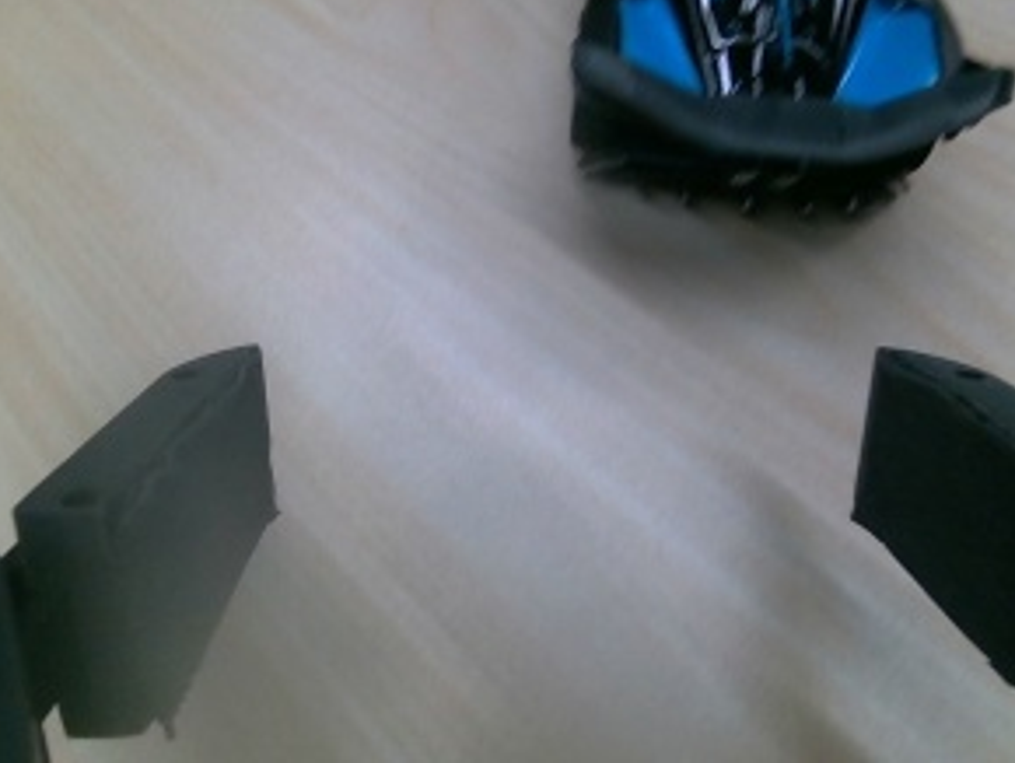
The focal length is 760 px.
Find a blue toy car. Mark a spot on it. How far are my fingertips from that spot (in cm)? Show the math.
Where the fingertips would meet: at (556, 386), depth: about 11.2 cm
Blue toy car: at (778, 78), depth: about 13.0 cm
Ahead = object depth - fingertip depth = 13.0 - 11.2 = 1.8 cm
Right of the fingertips: about 4.0 cm
Down from the fingertips: about -5.2 cm
Total distance = sqrt(ahead^2 + right^2 + down^2) = sqrt(1.8^2 + 4.0^2 + (-5.2)^2) = 6.8 cm
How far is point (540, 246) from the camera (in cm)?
14.4
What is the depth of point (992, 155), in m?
0.15
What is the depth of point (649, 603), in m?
0.11
